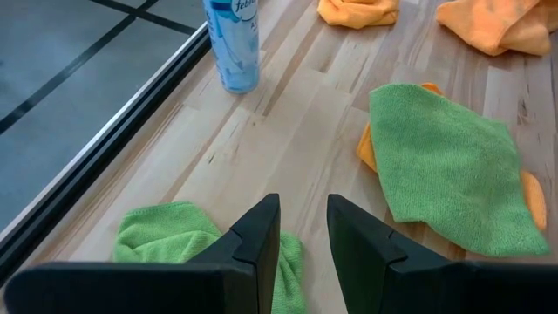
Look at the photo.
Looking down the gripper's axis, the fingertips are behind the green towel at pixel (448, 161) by 17 cm.
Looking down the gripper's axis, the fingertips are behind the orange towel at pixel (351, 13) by 42 cm.
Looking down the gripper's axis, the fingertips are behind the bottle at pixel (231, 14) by 23 cm.
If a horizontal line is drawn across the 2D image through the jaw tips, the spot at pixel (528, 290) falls below it.
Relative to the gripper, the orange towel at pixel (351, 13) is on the right.
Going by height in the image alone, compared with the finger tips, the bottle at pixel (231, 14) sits higher.
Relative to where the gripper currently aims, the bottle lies 6 cm to the left and 10 cm up.
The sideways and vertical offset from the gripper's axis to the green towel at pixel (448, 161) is 16 cm to the right and 5 cm down.
